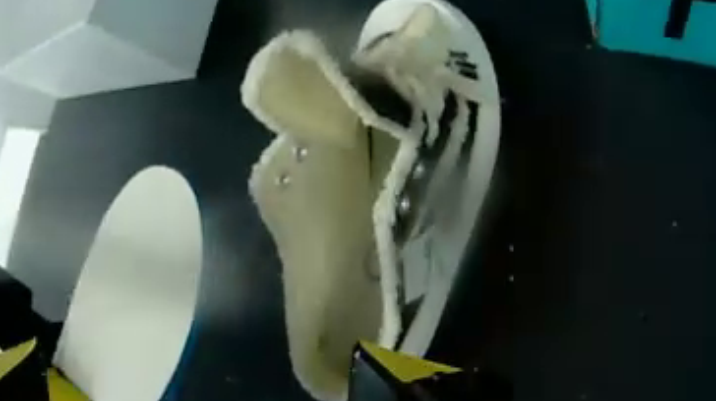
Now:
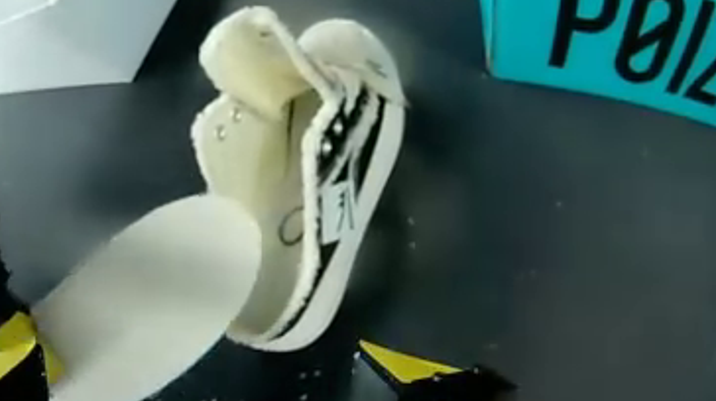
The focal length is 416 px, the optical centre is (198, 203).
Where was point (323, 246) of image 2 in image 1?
[406, 309]
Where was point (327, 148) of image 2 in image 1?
[405, 205]
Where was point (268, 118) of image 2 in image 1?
[341, 147]
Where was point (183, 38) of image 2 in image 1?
[241, 19]
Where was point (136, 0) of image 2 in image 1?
out of view
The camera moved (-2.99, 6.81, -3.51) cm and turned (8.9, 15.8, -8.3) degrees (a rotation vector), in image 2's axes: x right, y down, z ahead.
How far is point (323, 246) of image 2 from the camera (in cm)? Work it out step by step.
Match in image 1: (406, 309)
Lens distortion: too large to triangulate
Depth by eye ≈ 23.2 cm
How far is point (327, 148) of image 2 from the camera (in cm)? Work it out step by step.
Match in image 1: (405, 205)
Lens distortion: too large to triangulate
Depth by eye ≈ 21.6 cm
